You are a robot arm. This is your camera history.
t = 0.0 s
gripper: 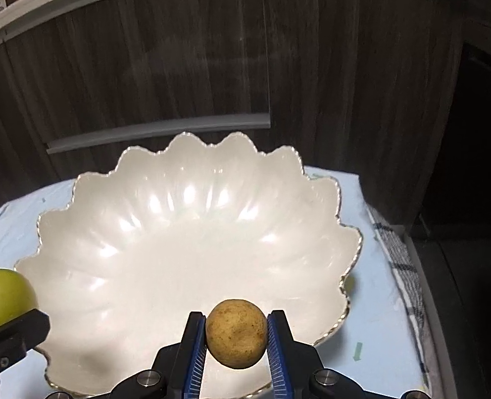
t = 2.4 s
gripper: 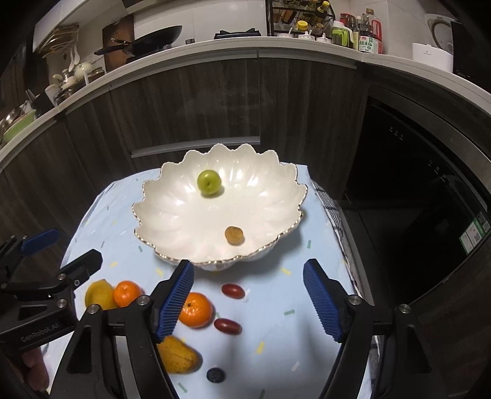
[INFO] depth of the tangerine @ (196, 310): 192 mm
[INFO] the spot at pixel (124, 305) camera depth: 195 mm
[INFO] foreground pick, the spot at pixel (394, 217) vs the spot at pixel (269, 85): the spot at pixel (394, 217)
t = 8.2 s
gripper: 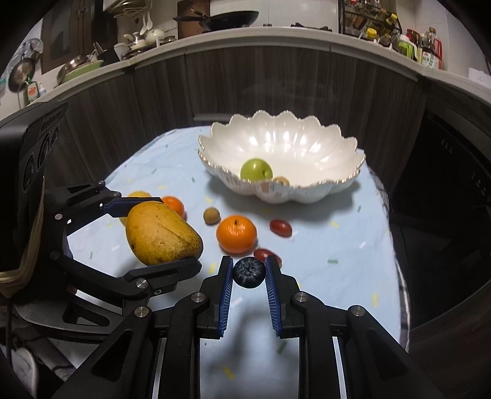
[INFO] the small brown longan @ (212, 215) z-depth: 249 mm
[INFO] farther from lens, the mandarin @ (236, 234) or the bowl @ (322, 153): the bowl
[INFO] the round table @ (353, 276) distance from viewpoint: 187 mm
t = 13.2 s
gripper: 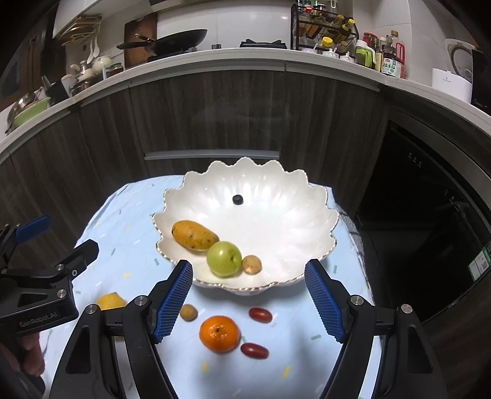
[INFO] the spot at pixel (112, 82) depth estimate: 457 mm
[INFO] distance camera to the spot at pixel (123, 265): 264 mm
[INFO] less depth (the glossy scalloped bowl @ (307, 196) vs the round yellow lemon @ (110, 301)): the round yellow lemon
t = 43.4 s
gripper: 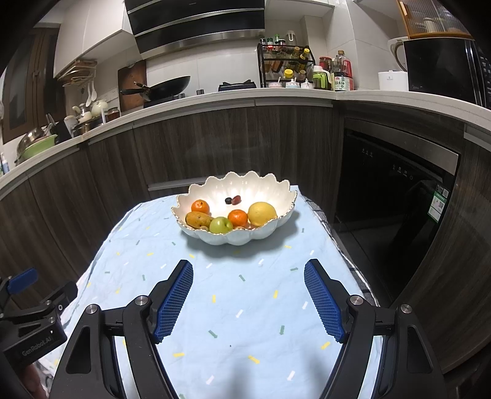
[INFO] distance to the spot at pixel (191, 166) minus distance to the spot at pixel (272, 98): 153 mm
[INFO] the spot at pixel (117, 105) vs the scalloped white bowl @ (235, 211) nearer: the scalloped white bowl @ (235, 211)
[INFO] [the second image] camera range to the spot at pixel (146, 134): 652 mm
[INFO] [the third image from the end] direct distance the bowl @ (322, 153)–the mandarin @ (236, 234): 261 mm
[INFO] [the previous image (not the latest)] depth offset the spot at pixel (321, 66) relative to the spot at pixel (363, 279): 205 mm
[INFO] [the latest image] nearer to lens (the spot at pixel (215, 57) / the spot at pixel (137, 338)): the spot at pixel (137, 338)
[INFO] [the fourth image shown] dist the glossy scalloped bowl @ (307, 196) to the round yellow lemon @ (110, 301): 353 mm
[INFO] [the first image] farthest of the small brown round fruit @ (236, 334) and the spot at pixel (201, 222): the spot at pixel (201, 222)
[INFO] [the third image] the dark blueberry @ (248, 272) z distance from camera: 112 mm
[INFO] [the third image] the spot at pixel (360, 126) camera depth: 584 mm
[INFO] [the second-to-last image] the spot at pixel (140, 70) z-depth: 445 mm
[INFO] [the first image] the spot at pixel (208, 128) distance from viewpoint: 651 mm
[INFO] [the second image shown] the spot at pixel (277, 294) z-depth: 231 mm
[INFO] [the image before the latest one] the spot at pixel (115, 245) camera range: 292 mm
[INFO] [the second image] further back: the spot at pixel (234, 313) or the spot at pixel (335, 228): the spot at pixel (335, 228)
